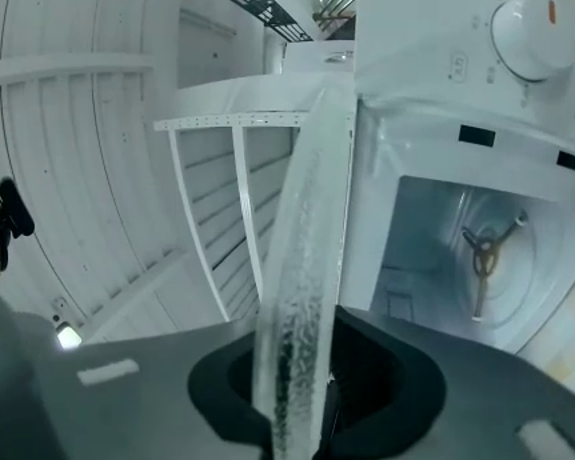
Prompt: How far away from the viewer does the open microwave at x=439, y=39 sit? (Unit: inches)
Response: About 1.8in from the camera.

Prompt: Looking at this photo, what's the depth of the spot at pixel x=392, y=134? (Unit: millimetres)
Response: About 98mm.

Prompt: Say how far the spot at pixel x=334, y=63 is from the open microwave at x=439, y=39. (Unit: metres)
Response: About 3.261m, straight-line.

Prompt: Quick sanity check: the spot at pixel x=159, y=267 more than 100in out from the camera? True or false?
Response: False

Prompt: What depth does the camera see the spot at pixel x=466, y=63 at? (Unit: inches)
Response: It's roughly 1.8in from the lens.

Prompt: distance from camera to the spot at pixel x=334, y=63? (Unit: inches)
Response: The camera is 89.6in from the spot at pixel x=334, y=63.

